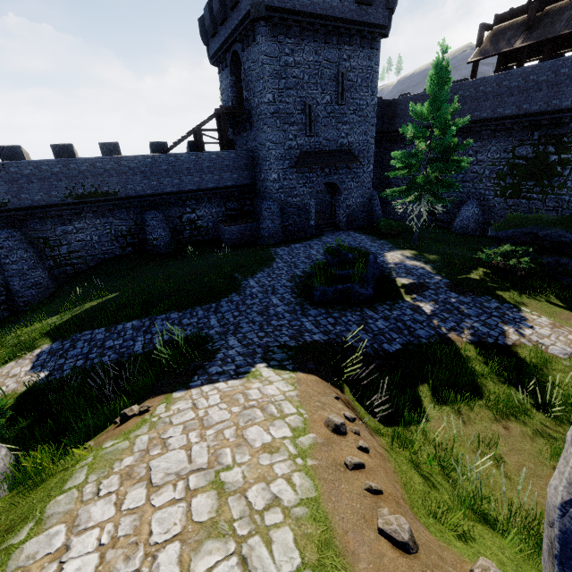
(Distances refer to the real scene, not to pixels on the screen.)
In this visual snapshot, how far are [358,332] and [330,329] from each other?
1016 millimetres

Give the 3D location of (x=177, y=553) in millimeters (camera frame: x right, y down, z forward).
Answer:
(-886, 2184, 2334)

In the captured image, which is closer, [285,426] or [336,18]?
[285,426]

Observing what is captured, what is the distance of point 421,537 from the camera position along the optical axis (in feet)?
8.98

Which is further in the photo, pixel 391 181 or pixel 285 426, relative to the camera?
pixel 391 181

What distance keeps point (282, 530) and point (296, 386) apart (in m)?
2.99

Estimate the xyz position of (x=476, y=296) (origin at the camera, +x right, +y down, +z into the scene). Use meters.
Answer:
(8.26, 0.45, 12.38)

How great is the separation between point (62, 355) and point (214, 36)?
2576cm

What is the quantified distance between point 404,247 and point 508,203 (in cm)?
852

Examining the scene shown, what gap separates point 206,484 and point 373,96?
1066 inches

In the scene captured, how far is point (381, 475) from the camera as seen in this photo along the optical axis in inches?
138

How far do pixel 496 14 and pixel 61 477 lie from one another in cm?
3160

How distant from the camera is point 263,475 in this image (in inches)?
123

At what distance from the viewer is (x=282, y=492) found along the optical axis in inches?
115

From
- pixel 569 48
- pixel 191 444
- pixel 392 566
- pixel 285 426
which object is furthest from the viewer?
pixel 569 48

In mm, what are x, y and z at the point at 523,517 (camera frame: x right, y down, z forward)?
(3769, 3684, 4543)

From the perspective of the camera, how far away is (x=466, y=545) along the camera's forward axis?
332 cm

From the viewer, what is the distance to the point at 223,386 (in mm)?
5488

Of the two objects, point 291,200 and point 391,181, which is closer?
point 291,200

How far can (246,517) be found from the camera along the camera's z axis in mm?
2621

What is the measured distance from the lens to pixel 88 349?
10312mm

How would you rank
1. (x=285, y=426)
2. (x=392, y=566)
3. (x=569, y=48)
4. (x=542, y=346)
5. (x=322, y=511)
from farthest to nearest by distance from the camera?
(x=569, y=48), (x=542, y=346), (x=285, y=426), (x=322, y=511), (x=392, y=566)

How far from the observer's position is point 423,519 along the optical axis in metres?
3.53
